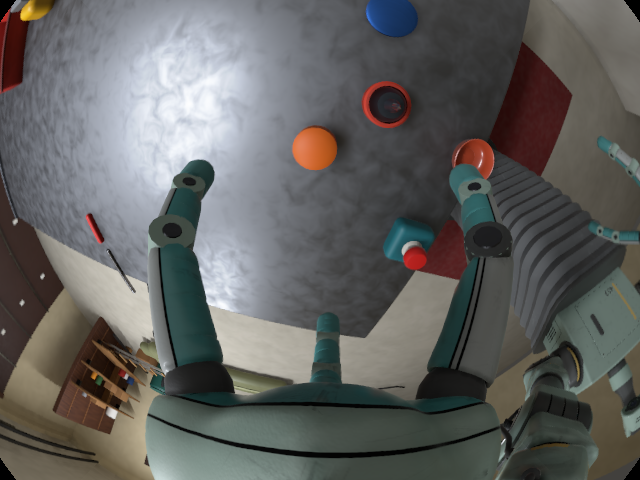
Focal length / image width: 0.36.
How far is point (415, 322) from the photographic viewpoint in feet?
7.388

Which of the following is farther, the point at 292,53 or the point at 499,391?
the point at 499,391

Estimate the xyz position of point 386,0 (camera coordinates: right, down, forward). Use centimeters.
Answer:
(13.0, -46.7, 26.8)

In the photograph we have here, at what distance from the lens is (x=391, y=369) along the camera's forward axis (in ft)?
9.886

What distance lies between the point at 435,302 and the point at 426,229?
6.113ft

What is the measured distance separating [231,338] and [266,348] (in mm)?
469

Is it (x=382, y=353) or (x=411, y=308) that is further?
(x=382, y=353)

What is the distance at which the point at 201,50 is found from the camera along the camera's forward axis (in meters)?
0.341

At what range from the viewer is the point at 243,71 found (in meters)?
0.379

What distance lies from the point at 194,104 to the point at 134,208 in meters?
0.413

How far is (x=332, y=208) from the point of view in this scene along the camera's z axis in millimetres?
565

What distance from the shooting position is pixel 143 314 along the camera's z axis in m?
2.627

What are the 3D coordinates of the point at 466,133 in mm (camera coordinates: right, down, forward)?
(337, -245, 425)

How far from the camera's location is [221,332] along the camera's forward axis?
2.588 m

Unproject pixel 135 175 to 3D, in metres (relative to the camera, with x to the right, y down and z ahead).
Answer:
(-0.543, -0.190, 0.518)

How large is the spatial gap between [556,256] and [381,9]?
0.658 m

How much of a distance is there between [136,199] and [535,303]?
3.879ft

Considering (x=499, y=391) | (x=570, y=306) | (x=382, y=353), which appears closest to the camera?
(x=570, y=306)

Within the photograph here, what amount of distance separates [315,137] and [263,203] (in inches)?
8.82

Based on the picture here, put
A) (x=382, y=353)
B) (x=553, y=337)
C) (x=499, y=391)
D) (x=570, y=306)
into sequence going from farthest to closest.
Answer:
(x=499, y=391) > (x=382, y=353) > (x=553, y=337) > (x=570, y=306)

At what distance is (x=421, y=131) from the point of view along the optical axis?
0.438 metres

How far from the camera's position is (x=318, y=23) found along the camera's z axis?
1.040 feet

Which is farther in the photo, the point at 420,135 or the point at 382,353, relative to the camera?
the point at 382,353
